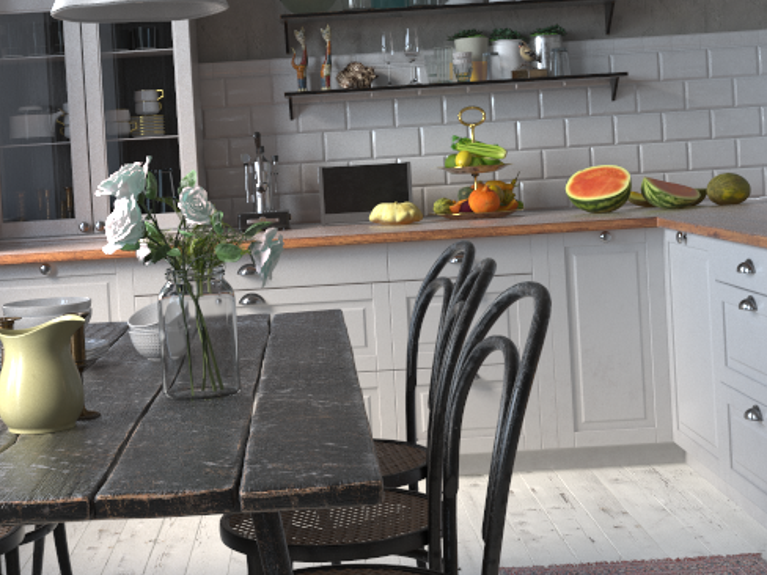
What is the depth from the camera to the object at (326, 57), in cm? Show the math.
Edges: (327, 24), (325, 90)
Real size across the line of sight ≈ 25.8 cm
Size in pixels = sqrt((327 - 325)^2 + (90 - 24)^2) = 66 px
Focal length ≈ 1390 px
Distance from the camera = focal length * real size / size in pixels = 1390 * 25.8 / 66 = 543.4 cm
